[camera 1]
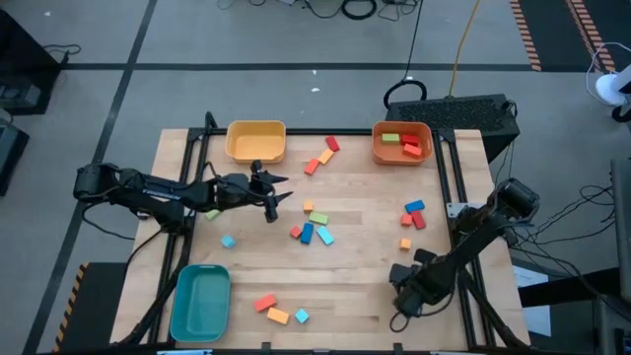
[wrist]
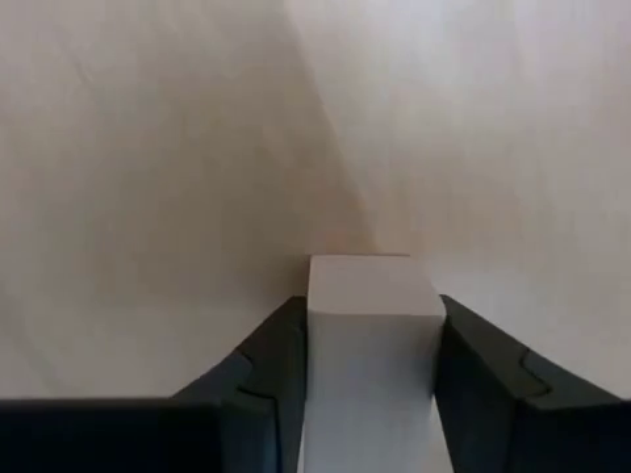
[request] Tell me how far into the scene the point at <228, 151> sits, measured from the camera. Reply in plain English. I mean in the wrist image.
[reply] The distance from the camera to the point at <228, 151> is 10.3 cm.
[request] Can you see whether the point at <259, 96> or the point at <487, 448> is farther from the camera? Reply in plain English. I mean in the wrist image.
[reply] Of the point at <259, 96> and the point at <487, 448>, the more remote from the camera is the point at <259, 96>.
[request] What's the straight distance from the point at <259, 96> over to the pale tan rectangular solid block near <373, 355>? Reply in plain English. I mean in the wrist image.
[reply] Measured in 3D, the distance from the point at <259, 96> to the pale tan rectangular solid block near <373, 355> is 6.3 cm.
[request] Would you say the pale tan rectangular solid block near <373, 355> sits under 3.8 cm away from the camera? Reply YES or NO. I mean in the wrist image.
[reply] NO.
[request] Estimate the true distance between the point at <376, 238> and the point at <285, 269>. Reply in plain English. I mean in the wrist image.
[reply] The real-world distance between the point at <376, 238> and the point at <285, 269> is approximately 2.5 cm.
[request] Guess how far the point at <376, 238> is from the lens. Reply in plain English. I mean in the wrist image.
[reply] The z-distance from the camera to the point at <376, 238> is 11.3 cm.
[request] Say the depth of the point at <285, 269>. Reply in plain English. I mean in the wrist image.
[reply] The point at <285, 269> appears at a camera distance of 11.5 cm.
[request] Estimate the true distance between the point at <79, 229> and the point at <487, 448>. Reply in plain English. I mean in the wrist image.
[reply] Measured point to point, the point at <79, 229> and the point at <487, 448> are 10.3 cm apart.
